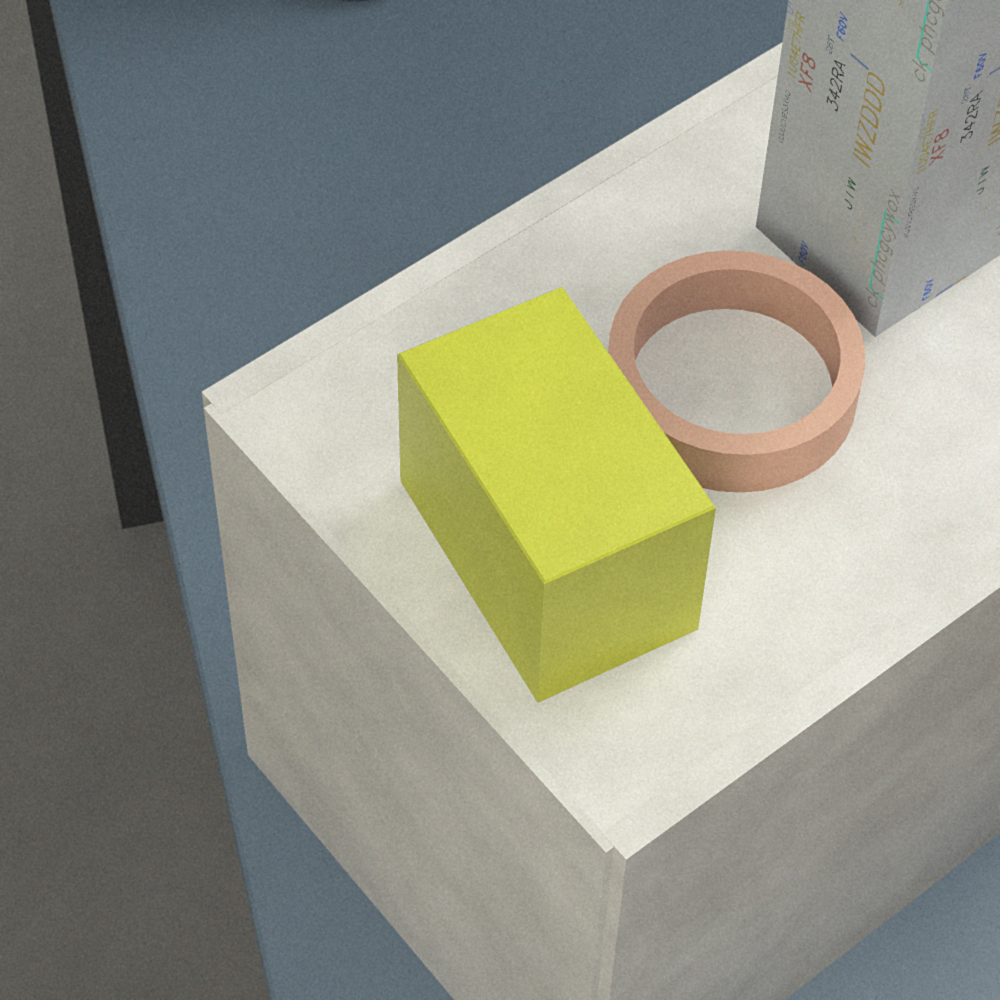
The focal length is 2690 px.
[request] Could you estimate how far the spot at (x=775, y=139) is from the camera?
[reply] ~1003 mm
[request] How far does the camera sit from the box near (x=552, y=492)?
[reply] ~883 mm
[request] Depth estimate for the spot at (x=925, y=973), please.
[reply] ~1162 mm
